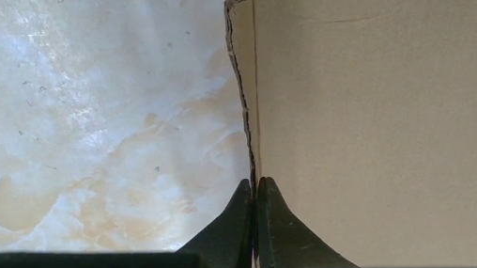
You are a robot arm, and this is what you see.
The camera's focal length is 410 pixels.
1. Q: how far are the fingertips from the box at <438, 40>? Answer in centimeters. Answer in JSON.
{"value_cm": 9.6}
